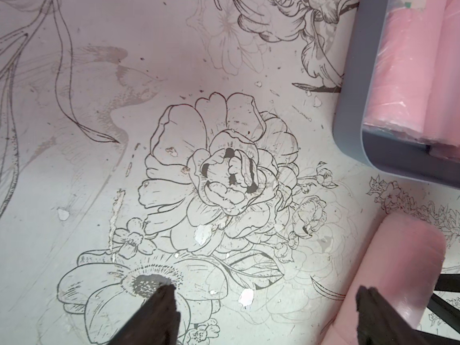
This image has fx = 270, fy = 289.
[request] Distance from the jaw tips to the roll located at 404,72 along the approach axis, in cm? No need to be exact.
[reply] 11 cm
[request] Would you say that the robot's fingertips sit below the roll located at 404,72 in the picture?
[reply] yes
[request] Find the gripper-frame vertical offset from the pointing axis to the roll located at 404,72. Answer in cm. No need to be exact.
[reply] up 5 cm
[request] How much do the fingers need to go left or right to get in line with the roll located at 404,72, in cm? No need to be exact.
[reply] right 9 cm
